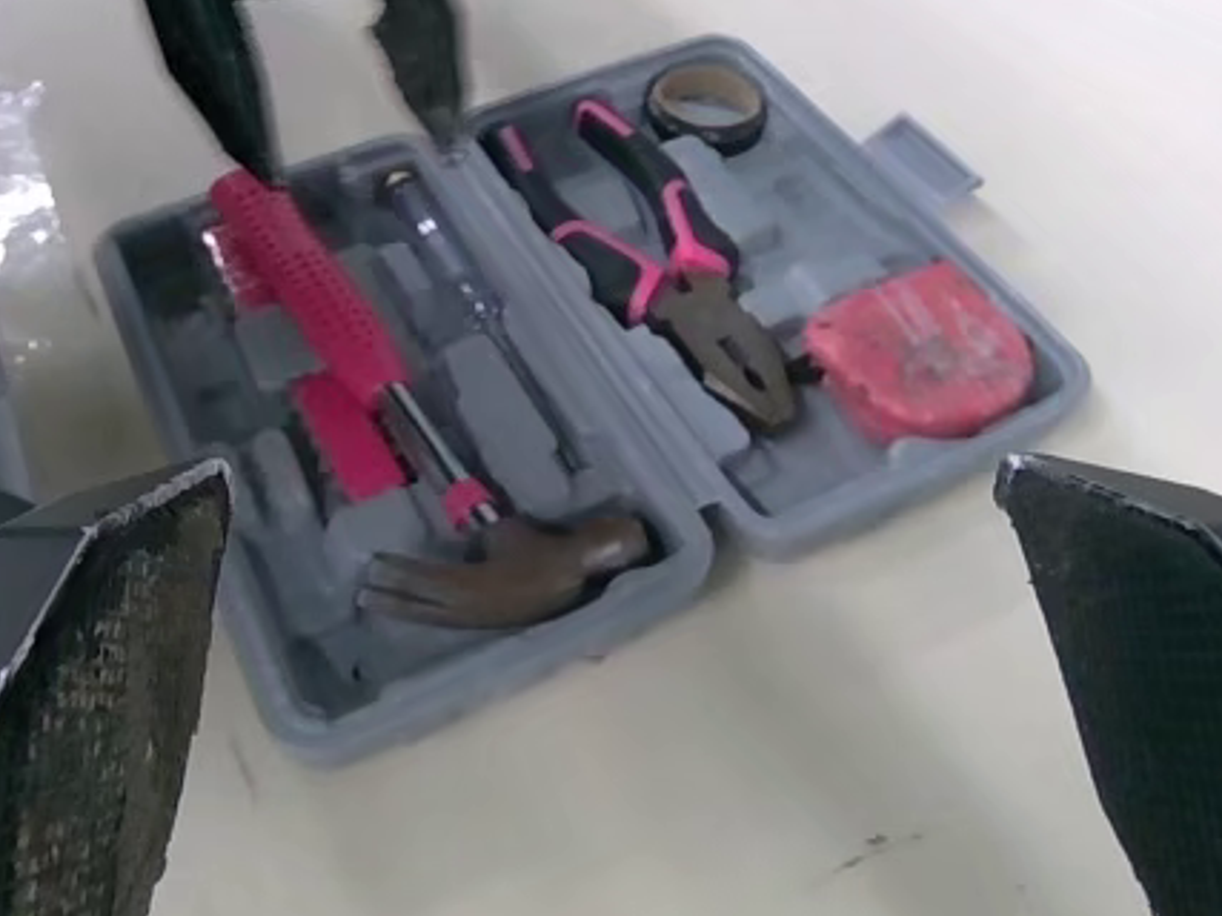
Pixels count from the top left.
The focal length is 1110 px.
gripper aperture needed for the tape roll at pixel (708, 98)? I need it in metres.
approximately 0.043 metres
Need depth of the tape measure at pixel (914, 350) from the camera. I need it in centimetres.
approximately 31.1 centimetres
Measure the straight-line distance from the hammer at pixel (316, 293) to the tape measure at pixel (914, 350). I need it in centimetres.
approximately 17.5 centimetres
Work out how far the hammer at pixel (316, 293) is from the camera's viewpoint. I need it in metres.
approximately 0.334 metres
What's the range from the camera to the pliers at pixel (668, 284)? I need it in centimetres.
approximately 33.6 centimetres
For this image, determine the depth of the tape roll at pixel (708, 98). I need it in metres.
approximately 0.393 metres
